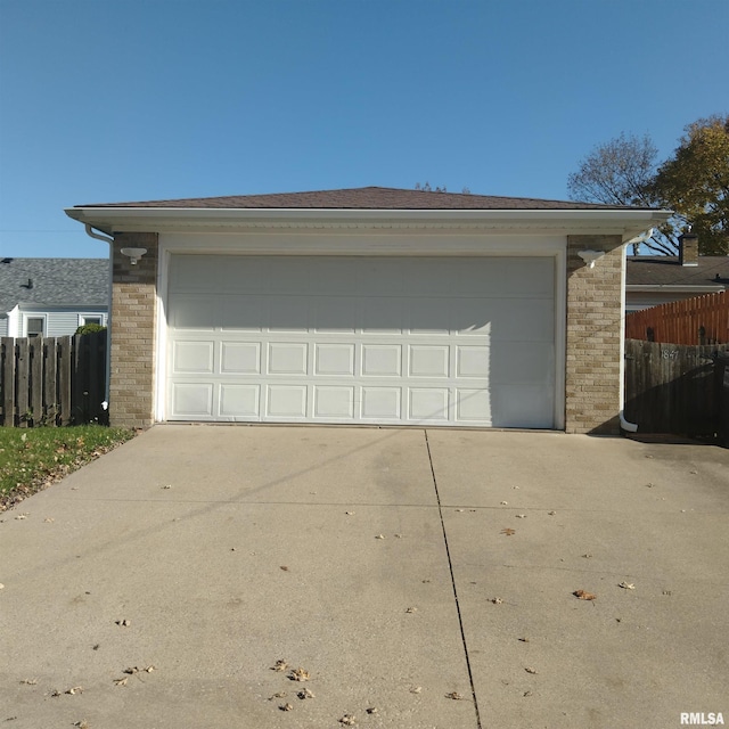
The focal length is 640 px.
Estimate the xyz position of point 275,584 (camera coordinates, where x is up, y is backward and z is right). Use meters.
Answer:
(-1.34, -3.90, -0.54)

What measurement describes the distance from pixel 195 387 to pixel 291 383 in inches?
52.7

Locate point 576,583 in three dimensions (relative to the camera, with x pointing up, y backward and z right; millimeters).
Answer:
(-1343, -3936, 1301)

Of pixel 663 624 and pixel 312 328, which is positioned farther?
pixel 312 328

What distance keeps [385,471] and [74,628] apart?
11.9 feet

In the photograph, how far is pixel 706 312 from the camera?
35.4ft

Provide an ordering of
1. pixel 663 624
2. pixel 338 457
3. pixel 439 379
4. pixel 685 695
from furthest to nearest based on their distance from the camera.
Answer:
pixel 439 379, pixel 338 457, pixel 663 624, pixel 685 695

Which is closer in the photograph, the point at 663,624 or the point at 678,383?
the point at 663,624

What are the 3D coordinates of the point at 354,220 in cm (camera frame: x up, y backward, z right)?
(184, -823, -12)

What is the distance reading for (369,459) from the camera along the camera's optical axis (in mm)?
6973

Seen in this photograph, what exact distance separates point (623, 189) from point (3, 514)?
3461 centimetres

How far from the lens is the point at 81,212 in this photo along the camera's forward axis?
27.3 ft

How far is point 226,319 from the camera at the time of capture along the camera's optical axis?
29.2ft

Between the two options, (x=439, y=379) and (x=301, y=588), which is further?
(x=439, y=379)

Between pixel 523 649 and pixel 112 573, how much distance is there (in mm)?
2531

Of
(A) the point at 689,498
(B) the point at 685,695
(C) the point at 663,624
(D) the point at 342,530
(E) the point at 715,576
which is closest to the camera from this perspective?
(B) the point at 685,695

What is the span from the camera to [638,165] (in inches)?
1307

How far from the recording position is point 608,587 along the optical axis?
388 centimetres

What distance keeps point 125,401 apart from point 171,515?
396 centimetres

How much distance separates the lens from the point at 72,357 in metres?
9.01

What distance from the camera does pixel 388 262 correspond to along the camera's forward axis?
8.87m

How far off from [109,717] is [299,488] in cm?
334

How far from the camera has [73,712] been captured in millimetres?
2658
